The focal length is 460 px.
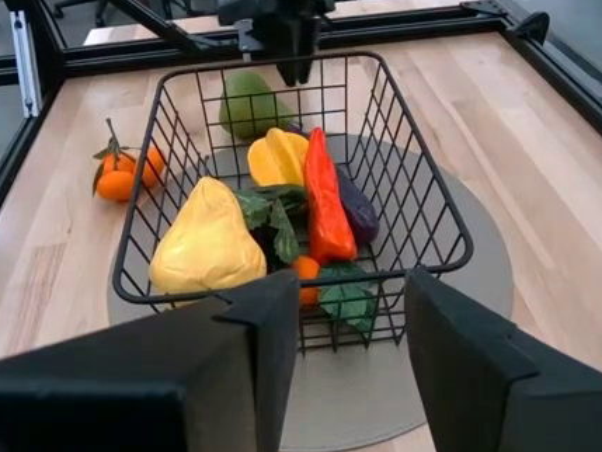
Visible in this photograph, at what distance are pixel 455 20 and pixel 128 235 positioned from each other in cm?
68.9

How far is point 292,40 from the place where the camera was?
19.14 inches

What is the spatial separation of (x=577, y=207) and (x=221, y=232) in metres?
0.374

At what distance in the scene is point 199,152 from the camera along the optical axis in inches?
21.89

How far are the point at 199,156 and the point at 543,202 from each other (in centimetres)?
37.4

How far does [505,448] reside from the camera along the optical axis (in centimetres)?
5.7

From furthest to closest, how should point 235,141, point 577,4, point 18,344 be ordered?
point 577,4
point 235,141
point 18,344

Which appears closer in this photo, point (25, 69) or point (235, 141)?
point (235, 141)

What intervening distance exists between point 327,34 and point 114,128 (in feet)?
1.221

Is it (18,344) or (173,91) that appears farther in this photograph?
(173,91)

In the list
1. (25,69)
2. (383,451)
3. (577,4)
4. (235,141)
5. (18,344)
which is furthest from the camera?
(577,4)

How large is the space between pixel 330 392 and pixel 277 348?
0.275 m

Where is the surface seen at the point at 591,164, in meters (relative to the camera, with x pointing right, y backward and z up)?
(0.326, -0.508, 0.069)

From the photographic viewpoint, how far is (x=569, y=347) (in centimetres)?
35.4

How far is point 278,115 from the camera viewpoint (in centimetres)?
51.4

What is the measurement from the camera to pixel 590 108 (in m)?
0.560

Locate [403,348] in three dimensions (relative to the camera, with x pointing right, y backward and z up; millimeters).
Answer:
(79, -351, -95)

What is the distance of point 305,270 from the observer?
340 millimetres

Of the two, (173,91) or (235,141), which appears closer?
(235,141)

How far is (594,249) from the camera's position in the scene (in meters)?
0.423

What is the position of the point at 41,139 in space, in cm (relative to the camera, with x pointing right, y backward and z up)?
(-35.2, -61.2, 11.7)

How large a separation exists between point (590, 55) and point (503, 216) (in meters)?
2.466

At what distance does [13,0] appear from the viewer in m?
0.640
